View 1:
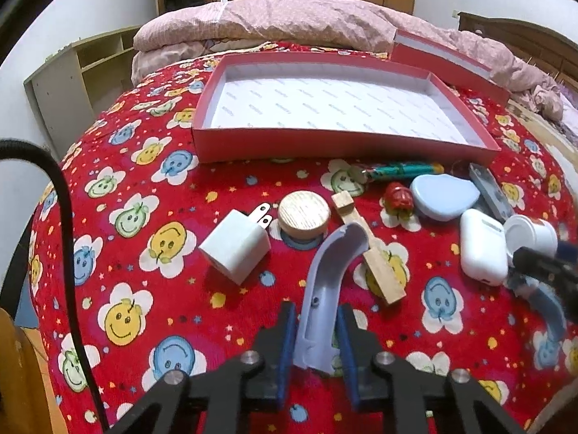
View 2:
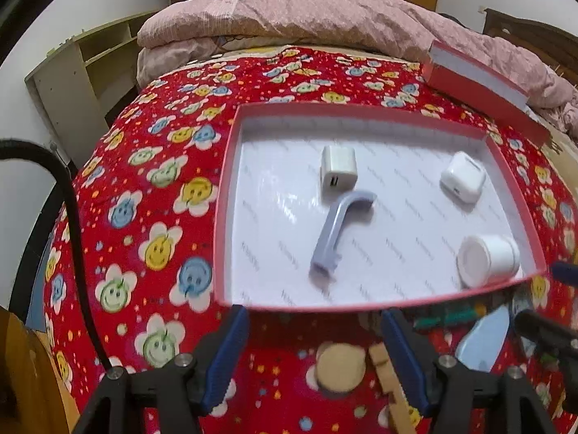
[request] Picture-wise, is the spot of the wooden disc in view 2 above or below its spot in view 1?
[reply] below
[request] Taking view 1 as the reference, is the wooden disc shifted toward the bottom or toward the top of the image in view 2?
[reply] toward the bottom
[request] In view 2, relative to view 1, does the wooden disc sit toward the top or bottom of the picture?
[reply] bottom
